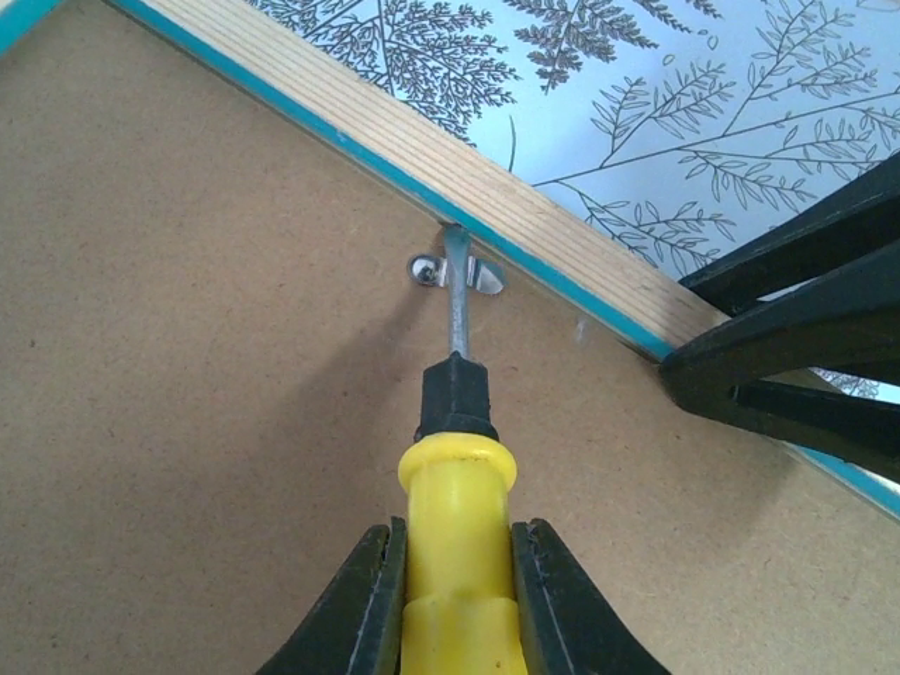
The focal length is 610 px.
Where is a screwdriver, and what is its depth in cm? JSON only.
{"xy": [459, 470], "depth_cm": 9.2}
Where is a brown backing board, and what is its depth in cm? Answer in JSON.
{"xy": [148, 329], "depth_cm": 13.4}
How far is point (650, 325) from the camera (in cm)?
13.8
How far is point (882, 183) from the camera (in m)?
0.11
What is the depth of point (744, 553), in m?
0.14
